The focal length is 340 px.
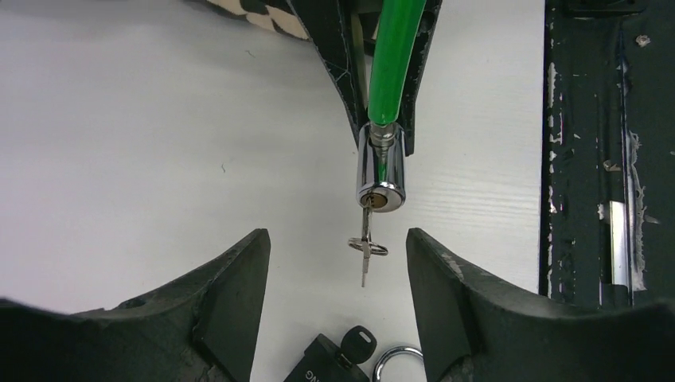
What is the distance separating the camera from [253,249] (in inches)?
4.81

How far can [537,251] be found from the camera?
0.956 feet

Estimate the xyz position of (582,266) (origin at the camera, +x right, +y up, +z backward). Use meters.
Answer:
(0.199, -0.061, -0.283)

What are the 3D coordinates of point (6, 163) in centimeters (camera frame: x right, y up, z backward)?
(-39.7, 3.4, -40.2)

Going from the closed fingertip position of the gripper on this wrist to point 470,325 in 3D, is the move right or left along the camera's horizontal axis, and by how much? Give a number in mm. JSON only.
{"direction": "right", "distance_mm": 31}

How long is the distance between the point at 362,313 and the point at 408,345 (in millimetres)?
47

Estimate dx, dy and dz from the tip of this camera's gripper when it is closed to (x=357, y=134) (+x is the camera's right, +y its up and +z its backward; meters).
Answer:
(0.009, 0.048, -0.025)

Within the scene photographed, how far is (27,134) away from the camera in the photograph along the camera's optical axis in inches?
16.08

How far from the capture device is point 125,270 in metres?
0.34

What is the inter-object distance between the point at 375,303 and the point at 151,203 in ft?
0.83

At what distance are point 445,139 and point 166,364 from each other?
0.31 m

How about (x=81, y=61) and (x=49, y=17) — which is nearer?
(x=81, y=61)

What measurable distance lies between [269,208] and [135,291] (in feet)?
0.52

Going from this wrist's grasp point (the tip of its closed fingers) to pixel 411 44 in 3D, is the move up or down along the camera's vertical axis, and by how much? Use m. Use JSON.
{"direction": "up", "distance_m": 0.065}

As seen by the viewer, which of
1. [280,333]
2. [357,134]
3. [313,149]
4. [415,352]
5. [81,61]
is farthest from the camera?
[81,61]

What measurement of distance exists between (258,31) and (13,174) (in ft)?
1.08

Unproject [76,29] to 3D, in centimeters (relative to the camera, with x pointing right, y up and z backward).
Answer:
(-34.4, 21.0, -43.8)

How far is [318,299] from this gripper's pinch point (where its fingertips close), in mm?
179

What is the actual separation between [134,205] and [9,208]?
16.0 cm

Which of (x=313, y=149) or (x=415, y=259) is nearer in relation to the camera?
(x=415, y=259)

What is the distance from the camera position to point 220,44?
39.6cm

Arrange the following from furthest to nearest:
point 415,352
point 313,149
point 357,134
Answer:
point 313,149, point 415,352, point 357,134

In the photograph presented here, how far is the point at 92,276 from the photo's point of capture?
34.9 centimetres

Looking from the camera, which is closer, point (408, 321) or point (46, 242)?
point (408, 321)

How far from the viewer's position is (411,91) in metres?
0.16

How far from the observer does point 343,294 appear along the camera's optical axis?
0.31 meters

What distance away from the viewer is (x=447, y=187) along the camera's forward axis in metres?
0.32
